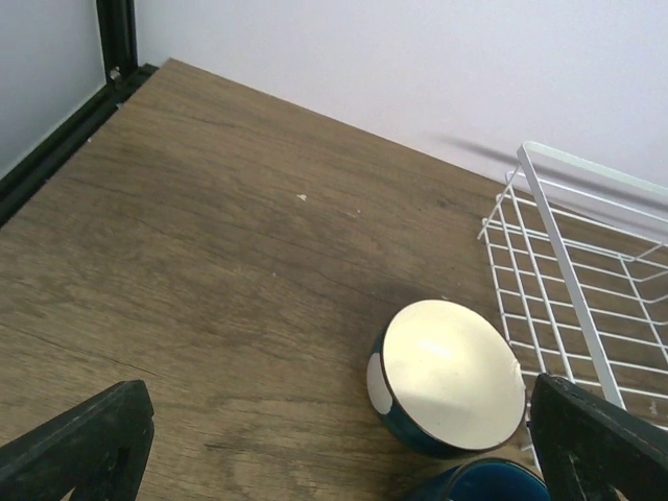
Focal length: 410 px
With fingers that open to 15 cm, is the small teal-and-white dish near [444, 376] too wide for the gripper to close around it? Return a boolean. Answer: false
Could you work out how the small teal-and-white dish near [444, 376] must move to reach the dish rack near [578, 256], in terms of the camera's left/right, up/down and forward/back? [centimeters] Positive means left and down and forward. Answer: (-22.4, -9.9, +18.7)
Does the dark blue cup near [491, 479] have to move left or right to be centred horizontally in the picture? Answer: left
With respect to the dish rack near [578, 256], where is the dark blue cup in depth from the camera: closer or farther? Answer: closer
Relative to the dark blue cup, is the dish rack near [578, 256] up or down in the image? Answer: up
